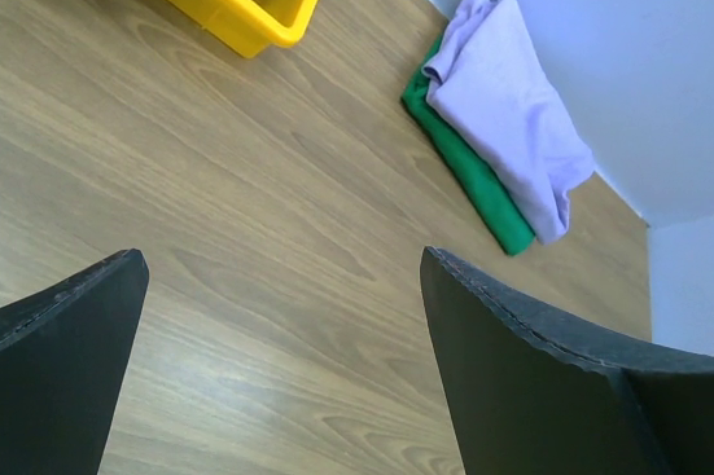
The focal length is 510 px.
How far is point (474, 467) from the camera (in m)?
0.109
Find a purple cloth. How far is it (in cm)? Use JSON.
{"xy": [490, 88], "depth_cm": 56.0}
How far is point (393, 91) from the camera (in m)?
0.549
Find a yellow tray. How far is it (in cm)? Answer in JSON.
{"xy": [254, 20], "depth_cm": 37.3}
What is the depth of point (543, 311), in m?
0.095
